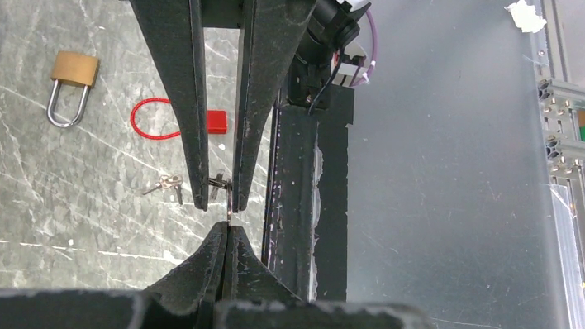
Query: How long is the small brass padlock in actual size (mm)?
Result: 113 mm
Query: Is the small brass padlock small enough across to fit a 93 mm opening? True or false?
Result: true
